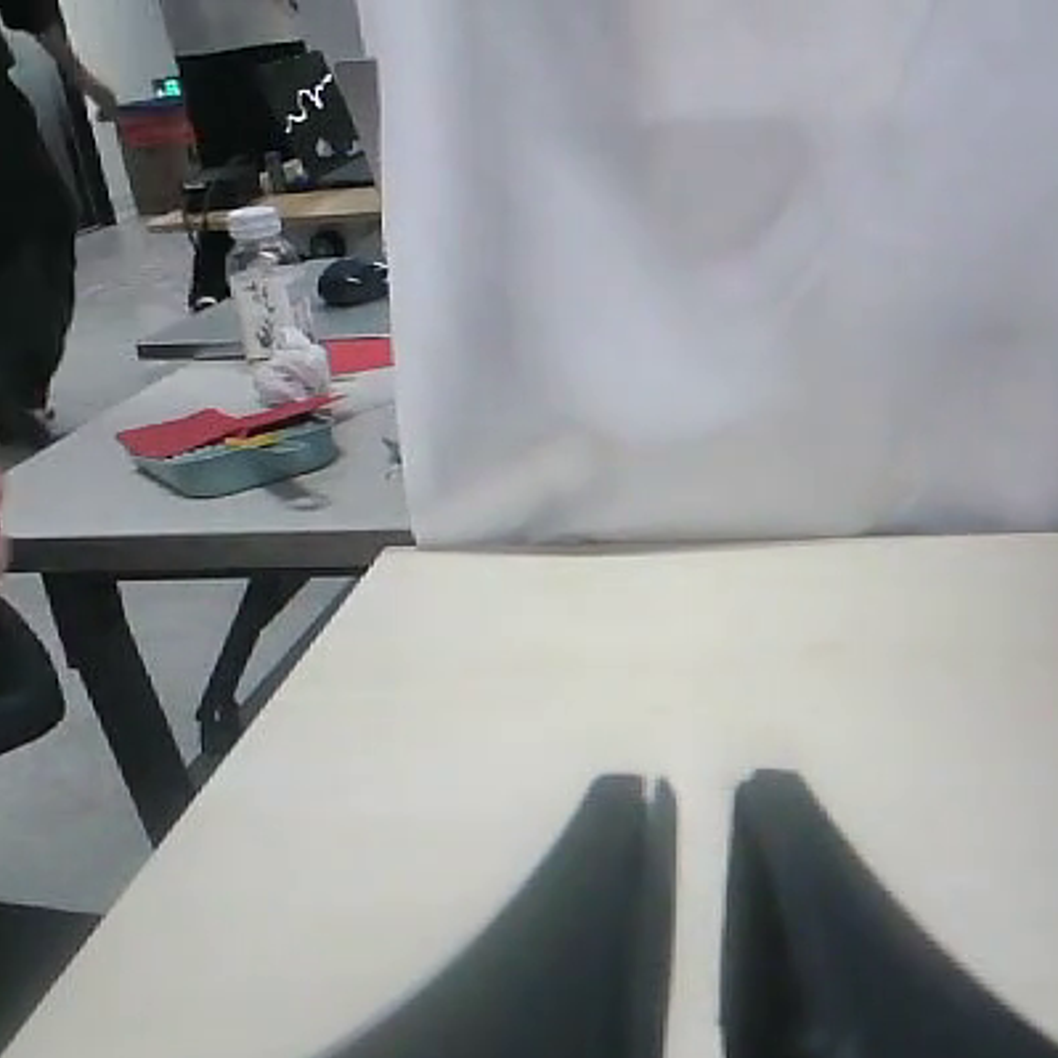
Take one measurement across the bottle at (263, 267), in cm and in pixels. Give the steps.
Physical size: about 9.8 cm
Edges: (250, 206), (278, 333)
Size in pixels = sqrt((278 - 250)^2 + (333 - 206)^2) = 130 px
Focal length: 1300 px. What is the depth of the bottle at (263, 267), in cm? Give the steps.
Distance = focal length * physical size / size in pixels = 1300 * 9.8 / 130 = 98.0 cm
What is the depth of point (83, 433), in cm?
98.1
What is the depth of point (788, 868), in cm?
9.6
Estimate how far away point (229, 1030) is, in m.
0.404
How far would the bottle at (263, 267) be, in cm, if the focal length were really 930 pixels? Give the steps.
Distance = focal length * physical size / size in pixels = 930 * 9.8 / 130 = 70.1 cm
